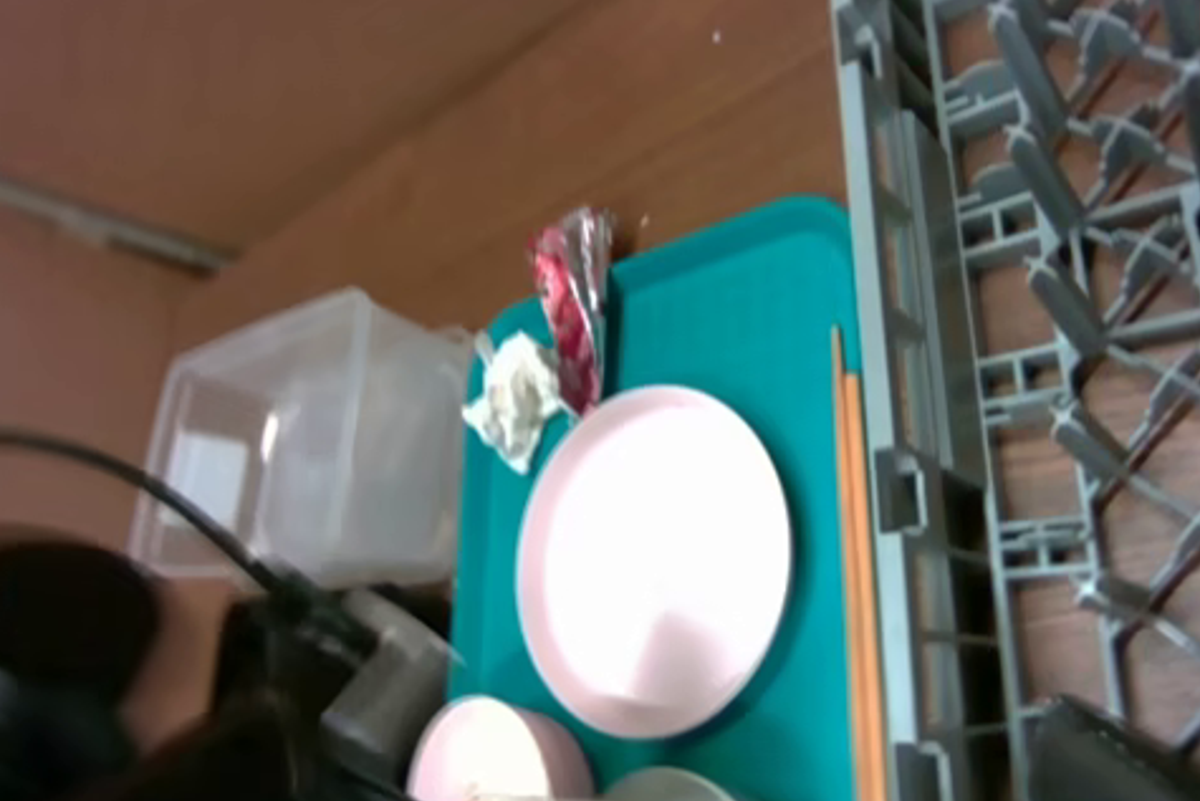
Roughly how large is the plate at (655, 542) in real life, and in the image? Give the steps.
Physical span ~ 18.5 cm
Opposite edges: (654, 387), (654, 736)
Span in pixels = 736 - 387 = 349 px
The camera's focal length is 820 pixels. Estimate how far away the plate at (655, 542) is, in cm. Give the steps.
Depth = focal length * physical span / span in pixels = 820 * 18.5 / 349 = 43.5 cm
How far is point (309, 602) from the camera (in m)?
0.293
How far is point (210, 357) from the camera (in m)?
0.677
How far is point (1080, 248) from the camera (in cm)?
33.4
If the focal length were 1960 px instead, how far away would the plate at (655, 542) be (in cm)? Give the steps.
Depth = focal length * physical span / span in pixels = 1960 * 18.5 / 349 = 103.9 cm
